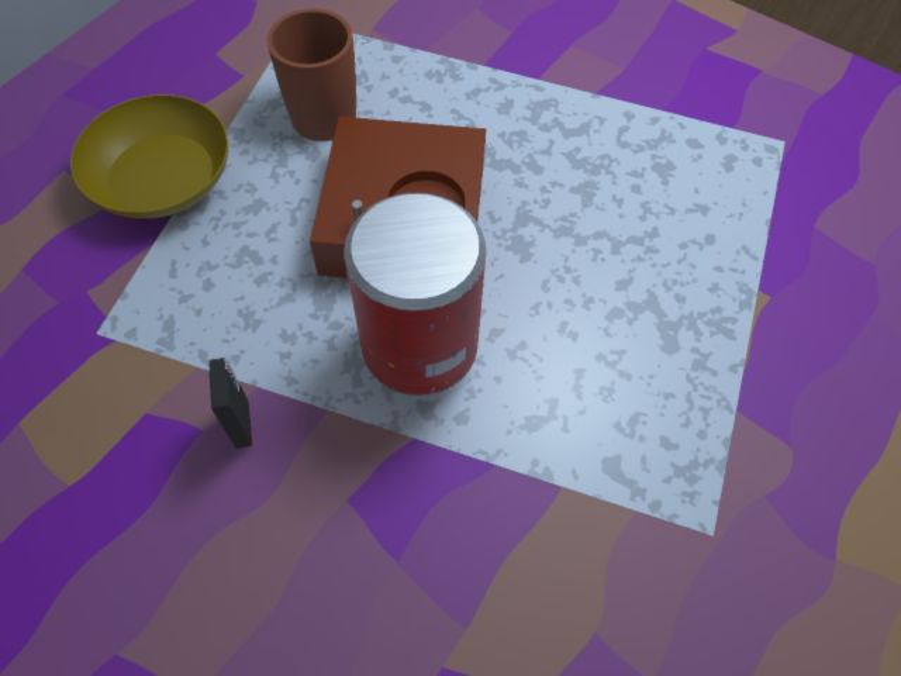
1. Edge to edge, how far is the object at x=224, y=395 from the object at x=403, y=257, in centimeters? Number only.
7
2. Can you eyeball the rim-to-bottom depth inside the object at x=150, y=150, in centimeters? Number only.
2
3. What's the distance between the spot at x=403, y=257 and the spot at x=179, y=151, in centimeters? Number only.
26
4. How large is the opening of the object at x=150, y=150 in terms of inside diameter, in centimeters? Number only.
10
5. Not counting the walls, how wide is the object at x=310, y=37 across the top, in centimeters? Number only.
5
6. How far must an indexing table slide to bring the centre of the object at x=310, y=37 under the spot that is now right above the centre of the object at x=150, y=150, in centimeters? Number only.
13
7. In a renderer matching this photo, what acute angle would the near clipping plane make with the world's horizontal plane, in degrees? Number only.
29
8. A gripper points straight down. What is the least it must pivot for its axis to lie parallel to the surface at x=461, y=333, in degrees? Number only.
0
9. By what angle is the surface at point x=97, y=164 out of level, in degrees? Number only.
46
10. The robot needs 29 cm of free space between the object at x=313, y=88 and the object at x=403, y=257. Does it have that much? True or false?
false
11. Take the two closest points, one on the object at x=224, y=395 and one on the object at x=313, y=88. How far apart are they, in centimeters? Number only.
21
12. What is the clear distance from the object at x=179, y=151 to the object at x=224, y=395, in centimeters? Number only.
14
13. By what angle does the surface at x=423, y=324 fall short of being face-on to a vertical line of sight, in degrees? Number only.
90
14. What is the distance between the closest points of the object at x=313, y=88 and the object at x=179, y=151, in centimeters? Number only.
5
